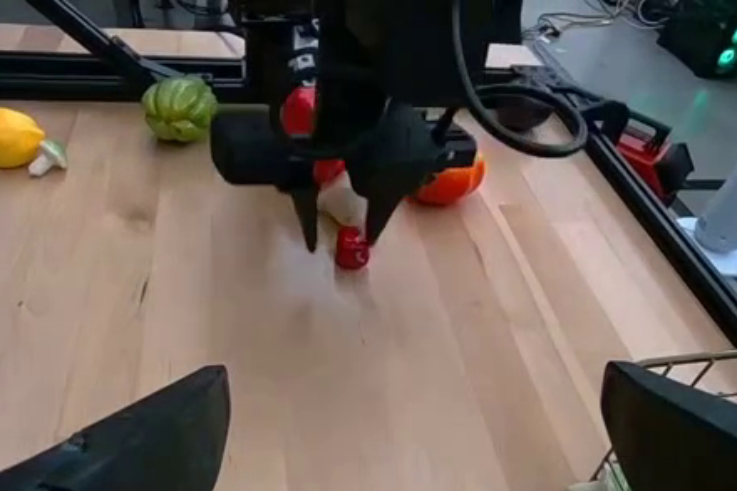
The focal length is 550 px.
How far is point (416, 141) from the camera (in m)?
0.332
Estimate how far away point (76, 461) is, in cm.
6.8
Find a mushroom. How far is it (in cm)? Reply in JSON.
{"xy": [51, 158], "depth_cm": 49.6}
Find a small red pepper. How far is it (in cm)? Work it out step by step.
Location: (352, 248)
Endpoints: (352, 227), (352, 268)
Size in the image = 268 − 227 = 41 px
Actual size ≈ 3.6 cm
Depth = focal length × actual size ÷ size in the image = 550 × 3.6 ÷ 41 = 48.3 cm
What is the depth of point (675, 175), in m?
1.576
